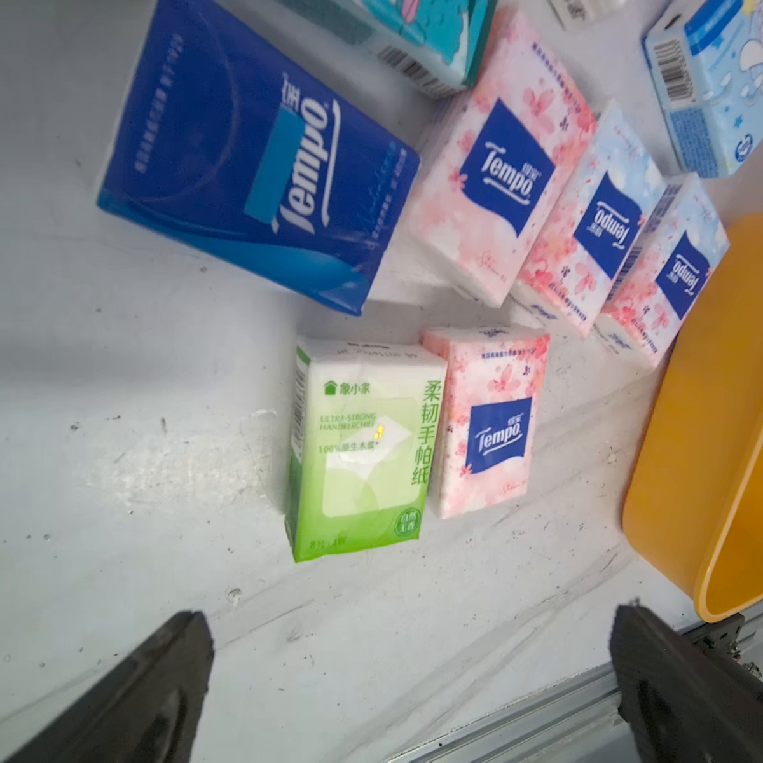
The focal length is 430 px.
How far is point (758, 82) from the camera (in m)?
0.182
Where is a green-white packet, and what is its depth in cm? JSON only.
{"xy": [367, 409], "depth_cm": 14.4}
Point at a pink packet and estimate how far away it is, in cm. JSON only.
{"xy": [511, 133], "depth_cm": 13.6}
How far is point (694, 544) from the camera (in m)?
0.246
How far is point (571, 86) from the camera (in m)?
0.141
